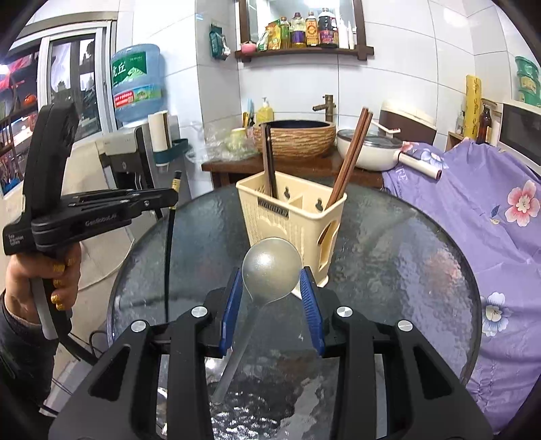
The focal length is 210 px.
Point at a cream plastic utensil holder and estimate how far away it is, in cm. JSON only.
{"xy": [293, 217], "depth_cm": 23.4}
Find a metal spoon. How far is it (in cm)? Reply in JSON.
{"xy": [271, 265], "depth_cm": 12.8}
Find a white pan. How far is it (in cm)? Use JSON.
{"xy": [380, 153], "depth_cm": 65.6}
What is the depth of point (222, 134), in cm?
92.2
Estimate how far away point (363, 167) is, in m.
0.73
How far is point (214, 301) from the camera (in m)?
0.09
